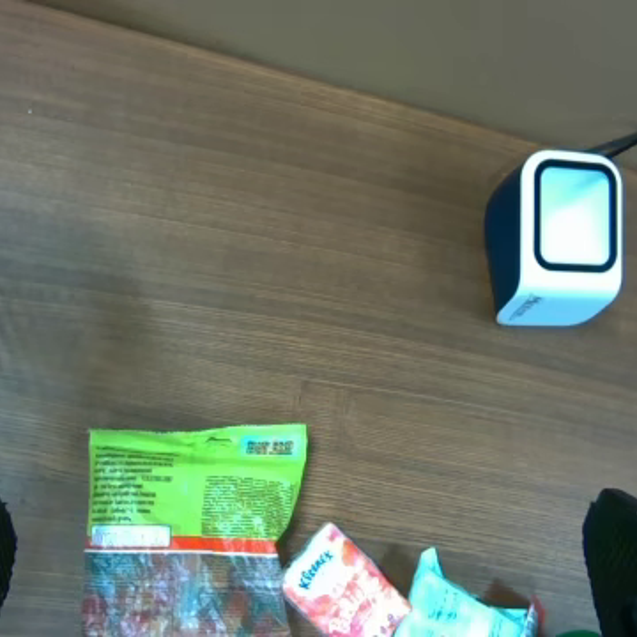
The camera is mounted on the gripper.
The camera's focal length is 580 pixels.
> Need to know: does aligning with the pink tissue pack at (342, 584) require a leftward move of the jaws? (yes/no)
No
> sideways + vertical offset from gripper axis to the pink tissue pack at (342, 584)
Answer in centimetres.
2.6 to the right, then 23.3 down
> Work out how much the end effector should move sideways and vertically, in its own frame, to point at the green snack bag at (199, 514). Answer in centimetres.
6.4 to the left, then 19.5 down
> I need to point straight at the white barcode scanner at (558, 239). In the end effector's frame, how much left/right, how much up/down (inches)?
7.6 to the right, then 2.5 down
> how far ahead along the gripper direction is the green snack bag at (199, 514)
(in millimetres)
198
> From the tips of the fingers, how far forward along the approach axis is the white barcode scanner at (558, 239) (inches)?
13.5
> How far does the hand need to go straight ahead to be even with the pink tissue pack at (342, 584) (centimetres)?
17.7
